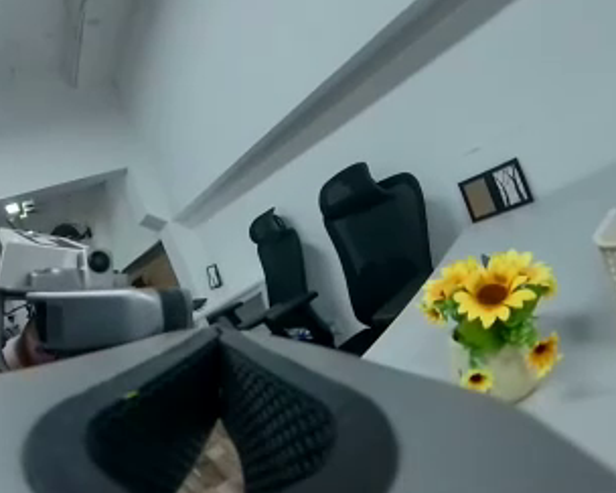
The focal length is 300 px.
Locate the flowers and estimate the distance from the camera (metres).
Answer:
(491, 301), 0.345 metres

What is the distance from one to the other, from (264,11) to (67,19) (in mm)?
1803

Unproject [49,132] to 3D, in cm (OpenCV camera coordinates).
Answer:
(-213.7, -88.6, 185.7)

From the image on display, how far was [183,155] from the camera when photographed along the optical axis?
1.924 meters

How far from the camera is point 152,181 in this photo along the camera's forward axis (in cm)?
241.0

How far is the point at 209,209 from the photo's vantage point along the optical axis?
221.2cm

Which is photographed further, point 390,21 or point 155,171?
point 155,171

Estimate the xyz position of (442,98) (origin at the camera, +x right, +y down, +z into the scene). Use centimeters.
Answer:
(48.6, -48.4, 97.8)

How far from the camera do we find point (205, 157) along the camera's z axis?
1766 millimetres

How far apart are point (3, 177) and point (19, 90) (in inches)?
33.90

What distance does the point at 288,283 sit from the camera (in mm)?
1622

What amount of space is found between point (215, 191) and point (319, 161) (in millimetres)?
903

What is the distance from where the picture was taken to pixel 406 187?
104.6 centimetres

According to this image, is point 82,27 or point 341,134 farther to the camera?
point 82,27

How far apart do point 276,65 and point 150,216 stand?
5.892 ft

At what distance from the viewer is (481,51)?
0.829 m

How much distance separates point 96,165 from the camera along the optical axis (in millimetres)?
2111

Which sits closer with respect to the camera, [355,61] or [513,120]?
[513,120]
